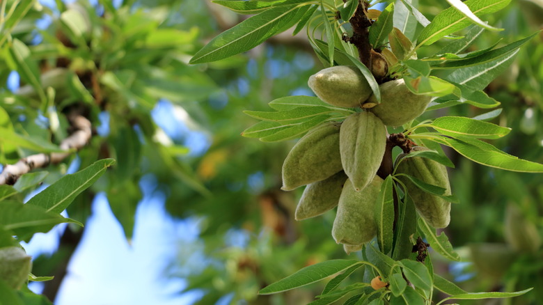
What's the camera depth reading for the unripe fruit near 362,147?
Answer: 395 millimetres
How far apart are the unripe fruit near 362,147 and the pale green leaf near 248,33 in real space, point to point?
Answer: 90 millimetres
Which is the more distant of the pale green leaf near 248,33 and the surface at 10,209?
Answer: the pale green leaf near 248,33
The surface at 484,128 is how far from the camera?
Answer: 411 millimetres
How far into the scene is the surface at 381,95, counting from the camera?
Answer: 409 millimetres
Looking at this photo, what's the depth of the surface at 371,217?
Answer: 410 millimetres
